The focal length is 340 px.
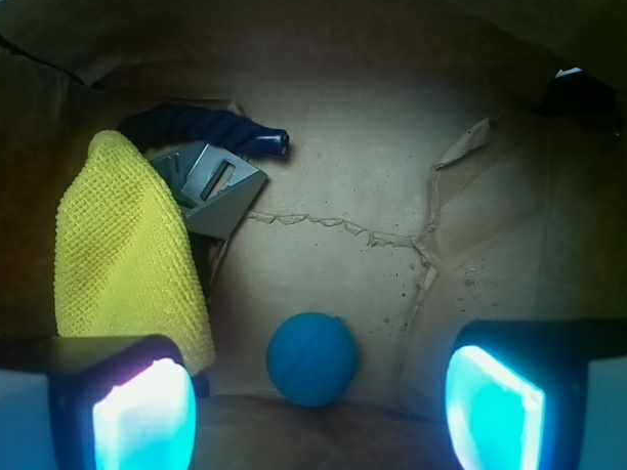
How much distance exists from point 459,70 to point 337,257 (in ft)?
0.337

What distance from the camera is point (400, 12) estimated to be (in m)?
0.129

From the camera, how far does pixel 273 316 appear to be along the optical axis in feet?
0.558

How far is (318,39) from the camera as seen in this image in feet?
0.498

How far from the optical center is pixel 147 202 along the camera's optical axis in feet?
0.402

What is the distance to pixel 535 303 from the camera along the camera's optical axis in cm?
15.0

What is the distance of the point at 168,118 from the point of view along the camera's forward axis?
0.167 metres

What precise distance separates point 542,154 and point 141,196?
0.169 metres

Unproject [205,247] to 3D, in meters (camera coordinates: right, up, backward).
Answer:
(-0.054, -0.006, -0.167)

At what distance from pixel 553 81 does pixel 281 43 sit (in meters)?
0.122

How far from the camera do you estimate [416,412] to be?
0.156 metres

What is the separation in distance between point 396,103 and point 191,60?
4.34 inches

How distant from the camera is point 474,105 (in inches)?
6.10

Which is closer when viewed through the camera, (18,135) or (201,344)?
(201,344)

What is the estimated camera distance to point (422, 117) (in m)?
0.162

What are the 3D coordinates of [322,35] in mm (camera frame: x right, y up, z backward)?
(4, 89, -149)

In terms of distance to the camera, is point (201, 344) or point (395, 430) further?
point (395, 430)

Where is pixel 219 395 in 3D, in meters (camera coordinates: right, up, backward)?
(-0.048, -0.082, -0.168)

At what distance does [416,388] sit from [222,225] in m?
0.119
